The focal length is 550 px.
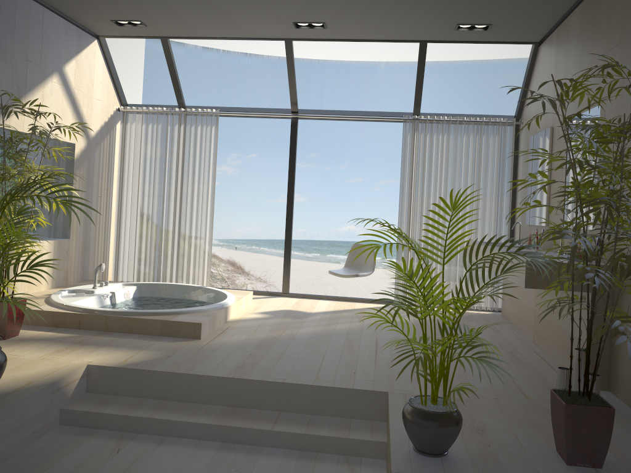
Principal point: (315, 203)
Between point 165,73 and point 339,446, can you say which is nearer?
point 339,446

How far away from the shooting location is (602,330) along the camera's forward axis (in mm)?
2199

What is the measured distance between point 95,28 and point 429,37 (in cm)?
338

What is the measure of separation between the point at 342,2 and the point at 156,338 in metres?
3.07

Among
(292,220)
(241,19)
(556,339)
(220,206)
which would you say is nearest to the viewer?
(556,339)

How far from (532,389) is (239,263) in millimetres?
13390

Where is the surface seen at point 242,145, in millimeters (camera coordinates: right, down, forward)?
(-2169, -1746, 16201)

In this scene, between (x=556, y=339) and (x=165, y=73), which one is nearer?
(x=556, y=339)

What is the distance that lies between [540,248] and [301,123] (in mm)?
12362

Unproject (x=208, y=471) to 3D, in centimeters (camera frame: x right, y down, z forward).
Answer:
(-52, 129, 263)

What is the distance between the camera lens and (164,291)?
5.72 m

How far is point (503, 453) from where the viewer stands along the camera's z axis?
239 centimetres

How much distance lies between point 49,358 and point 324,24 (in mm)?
3589

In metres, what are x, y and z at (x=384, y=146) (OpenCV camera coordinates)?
(2.07, -1.72, 16.33)

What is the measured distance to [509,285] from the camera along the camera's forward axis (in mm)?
5482

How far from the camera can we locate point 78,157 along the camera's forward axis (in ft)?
18.4

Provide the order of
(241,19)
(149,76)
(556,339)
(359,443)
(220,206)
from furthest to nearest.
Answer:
(220,206) → (149,76) → (241,19) → (556,339) → (359,443)

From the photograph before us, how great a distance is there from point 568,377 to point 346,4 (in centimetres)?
327

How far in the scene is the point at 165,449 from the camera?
2.84 meters

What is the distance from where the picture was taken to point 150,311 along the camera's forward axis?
14.0ft

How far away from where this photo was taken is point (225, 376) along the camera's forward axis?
3256 mm

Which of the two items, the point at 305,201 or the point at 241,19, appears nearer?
the point at 241,19

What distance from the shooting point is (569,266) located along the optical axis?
2.33 meters
